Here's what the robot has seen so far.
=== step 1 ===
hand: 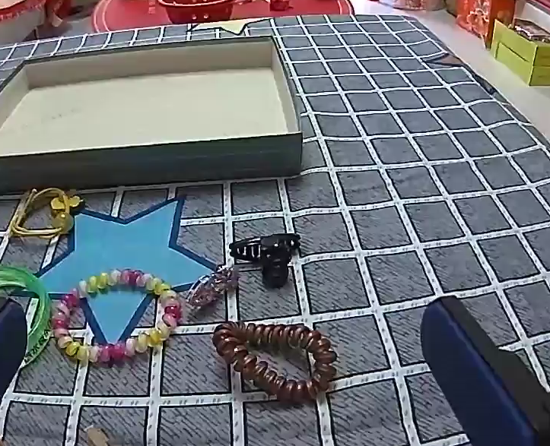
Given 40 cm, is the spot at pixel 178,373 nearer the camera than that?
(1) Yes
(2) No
(1) Yes
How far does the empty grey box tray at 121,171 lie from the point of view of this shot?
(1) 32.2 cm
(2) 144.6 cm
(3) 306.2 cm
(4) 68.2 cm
(1) 32.2 cm
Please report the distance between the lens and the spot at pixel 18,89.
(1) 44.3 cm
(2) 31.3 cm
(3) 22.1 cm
(1) 44.3 cm
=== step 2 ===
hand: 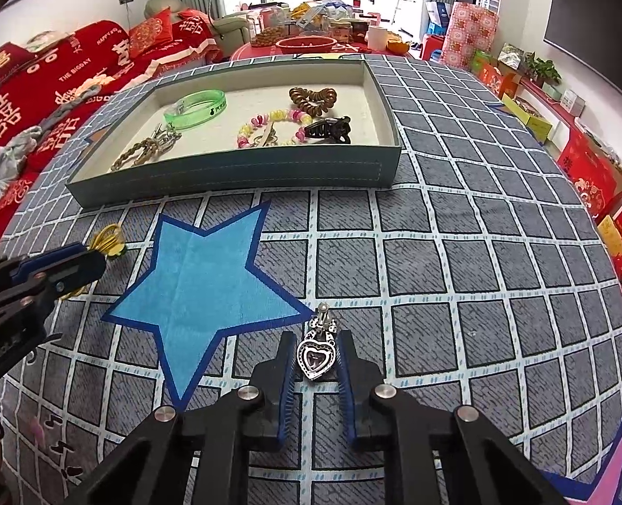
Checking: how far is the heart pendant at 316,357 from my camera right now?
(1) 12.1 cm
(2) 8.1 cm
(1) 12.1 cm
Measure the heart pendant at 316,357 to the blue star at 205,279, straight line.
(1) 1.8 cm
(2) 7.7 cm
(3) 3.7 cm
(2) 7.7 cm
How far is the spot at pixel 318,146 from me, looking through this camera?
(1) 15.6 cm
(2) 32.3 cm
(1) 15.6 cm
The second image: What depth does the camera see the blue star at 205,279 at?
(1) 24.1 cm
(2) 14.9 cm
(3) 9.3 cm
(2) 14.9 cm
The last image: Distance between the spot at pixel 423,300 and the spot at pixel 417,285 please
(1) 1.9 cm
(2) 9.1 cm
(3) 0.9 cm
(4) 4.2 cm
(3) 0.9 cm
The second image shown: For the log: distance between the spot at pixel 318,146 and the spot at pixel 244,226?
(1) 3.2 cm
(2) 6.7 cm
(2) 6.7 cm
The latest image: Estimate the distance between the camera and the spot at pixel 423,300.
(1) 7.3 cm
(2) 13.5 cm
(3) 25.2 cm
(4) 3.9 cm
(2) 13.5 cm
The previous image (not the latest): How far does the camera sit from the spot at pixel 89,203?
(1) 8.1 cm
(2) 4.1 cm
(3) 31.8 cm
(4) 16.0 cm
(3) 31.8 cm
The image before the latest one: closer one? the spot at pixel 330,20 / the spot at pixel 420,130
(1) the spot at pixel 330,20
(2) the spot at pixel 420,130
(2) the spot at pixel 420,130
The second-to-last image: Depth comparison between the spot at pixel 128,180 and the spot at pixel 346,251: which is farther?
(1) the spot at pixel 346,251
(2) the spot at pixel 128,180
(2) the spot at pixel 128,180
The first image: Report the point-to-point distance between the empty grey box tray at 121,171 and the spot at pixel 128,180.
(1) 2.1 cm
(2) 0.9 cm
(2) 0.9 cm
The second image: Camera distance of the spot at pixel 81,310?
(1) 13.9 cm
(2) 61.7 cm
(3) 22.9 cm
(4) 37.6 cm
(1) 13.9 cm
